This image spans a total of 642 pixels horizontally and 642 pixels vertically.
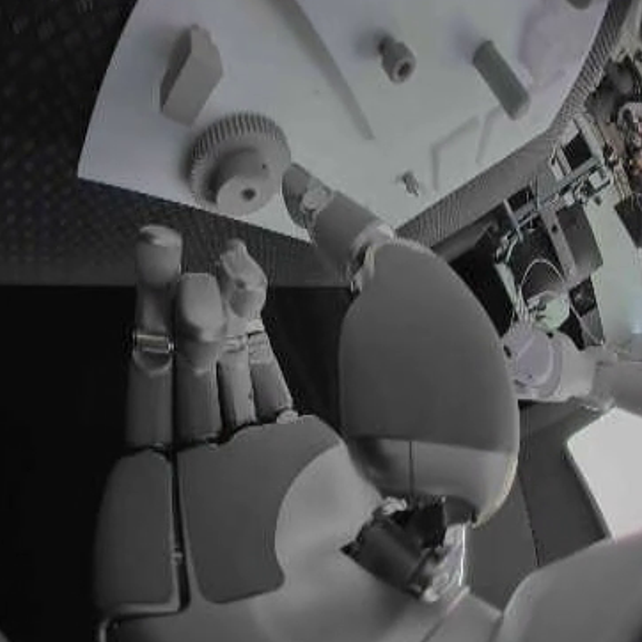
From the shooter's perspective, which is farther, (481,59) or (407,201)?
(407,201)

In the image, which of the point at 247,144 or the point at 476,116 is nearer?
the point at 247,144

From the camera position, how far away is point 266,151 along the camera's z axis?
108 millimetres

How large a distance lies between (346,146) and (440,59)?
79 millimetres

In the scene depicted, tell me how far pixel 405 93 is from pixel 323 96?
1.87 inches

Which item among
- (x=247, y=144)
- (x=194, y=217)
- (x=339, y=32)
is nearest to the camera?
(x=339, y=32)

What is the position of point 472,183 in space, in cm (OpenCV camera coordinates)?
(26.1, -17.5, 33.1)

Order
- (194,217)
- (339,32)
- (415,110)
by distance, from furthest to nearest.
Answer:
1. (194,217)
2. (415,110)
3. (339,32)

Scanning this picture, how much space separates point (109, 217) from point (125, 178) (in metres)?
0.035

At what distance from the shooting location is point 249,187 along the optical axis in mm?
112

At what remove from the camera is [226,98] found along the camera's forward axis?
82 mm

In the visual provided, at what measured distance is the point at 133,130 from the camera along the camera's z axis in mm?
72

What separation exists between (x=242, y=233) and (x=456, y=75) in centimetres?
19.3

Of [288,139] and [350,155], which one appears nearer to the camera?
[288,139]

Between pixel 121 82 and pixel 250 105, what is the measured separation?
0.061 m

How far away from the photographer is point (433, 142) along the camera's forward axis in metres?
0.182

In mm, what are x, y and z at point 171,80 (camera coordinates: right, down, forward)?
(-48, -61, 50)

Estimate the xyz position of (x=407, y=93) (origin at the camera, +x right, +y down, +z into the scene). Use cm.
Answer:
(5.2, -10.1, 10.5)

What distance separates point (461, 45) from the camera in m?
0.080

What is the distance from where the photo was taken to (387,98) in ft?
0.346

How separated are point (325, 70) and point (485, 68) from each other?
9.2 centimetres

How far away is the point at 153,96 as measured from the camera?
6.5 centimetres

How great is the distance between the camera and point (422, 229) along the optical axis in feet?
1.560
